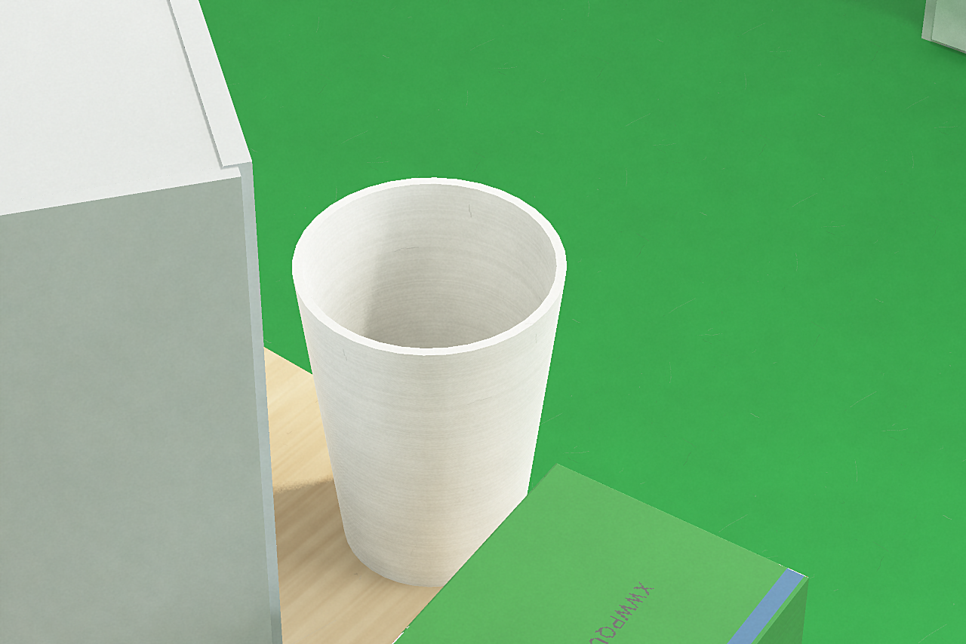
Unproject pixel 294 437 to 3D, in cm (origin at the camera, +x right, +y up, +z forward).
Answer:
(-6.3, -3.9, 98.2)

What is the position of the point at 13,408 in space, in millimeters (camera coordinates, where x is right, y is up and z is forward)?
(-96, -18, 599)

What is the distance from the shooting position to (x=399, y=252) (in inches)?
36.21

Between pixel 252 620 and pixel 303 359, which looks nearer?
pixel 252 620

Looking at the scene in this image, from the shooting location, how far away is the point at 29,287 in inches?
22.81

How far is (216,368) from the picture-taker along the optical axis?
606 mm

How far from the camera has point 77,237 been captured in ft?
1.88

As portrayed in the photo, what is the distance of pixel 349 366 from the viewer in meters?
0.86

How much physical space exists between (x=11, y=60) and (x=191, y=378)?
76 millimetres

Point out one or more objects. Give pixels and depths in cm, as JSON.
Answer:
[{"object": "cup", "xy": [429, 409], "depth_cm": 86.5}]

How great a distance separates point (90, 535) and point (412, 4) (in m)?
1.89

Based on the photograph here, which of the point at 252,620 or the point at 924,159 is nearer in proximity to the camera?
the point at 252,620

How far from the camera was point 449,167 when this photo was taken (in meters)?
2.32

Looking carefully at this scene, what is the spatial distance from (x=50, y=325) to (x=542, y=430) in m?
1.51

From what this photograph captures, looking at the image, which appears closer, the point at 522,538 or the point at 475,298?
the point at 522,538

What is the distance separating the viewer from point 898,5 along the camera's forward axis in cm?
248.7

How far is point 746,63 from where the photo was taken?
2.42m

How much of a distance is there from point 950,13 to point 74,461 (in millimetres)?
1875
